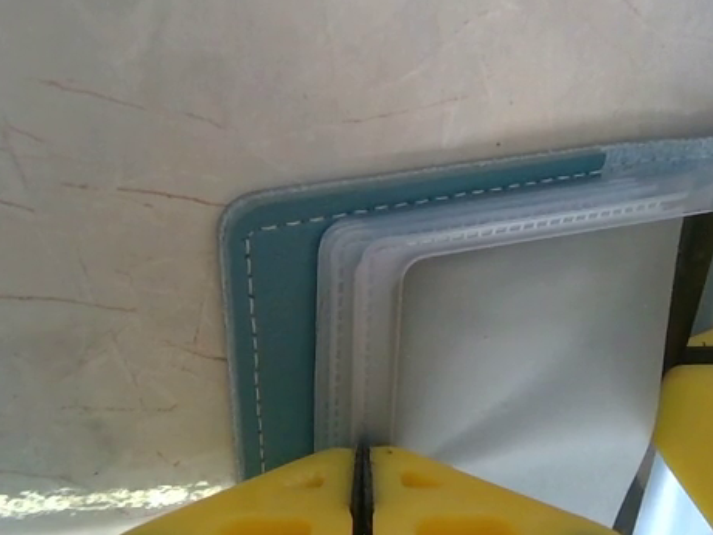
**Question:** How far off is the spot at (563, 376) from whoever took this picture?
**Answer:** 10.2 cm.

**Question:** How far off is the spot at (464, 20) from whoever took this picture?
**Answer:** 7.3 cm.

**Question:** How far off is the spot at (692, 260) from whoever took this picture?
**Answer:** 10.2 cm.

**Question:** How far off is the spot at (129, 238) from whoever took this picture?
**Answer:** 6.8 cm.

